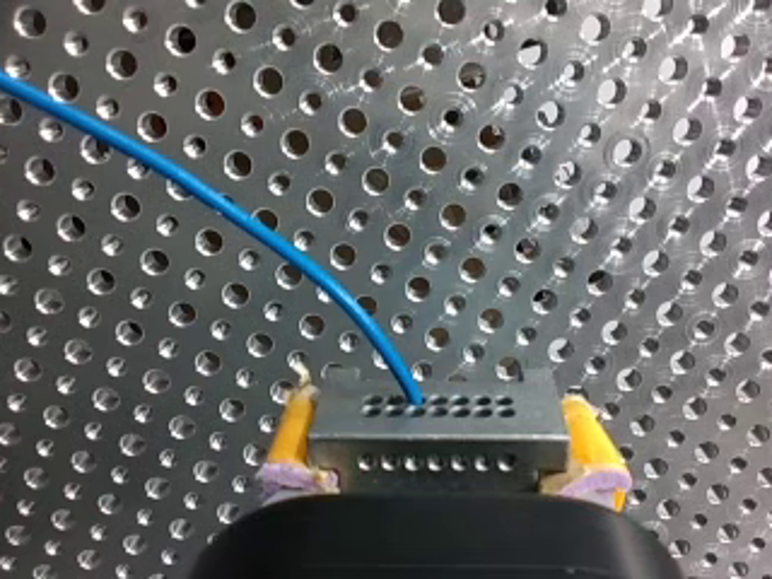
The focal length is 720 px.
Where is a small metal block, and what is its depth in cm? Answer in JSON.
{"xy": [478, 440], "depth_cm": 11.1}
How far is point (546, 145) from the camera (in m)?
0.24
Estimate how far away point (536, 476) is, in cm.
11.5
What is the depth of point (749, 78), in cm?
23.2
